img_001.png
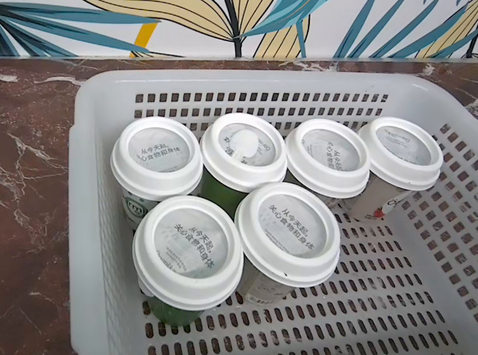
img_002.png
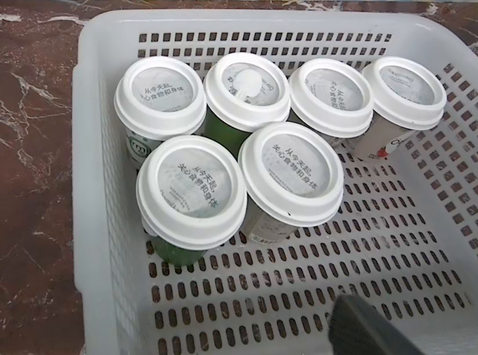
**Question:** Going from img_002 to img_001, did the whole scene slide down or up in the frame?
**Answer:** Down

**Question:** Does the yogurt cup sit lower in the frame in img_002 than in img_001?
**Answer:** No

